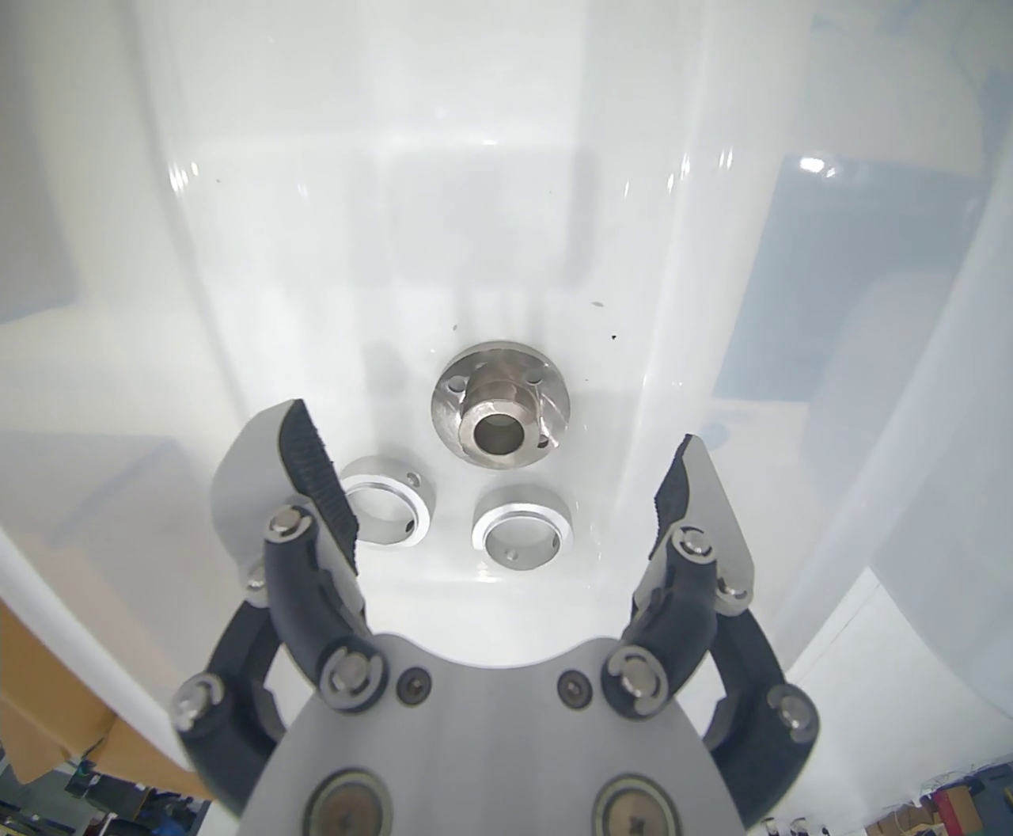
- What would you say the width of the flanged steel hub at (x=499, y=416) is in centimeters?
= 5.2
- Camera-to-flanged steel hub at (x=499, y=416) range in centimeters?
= 13.9
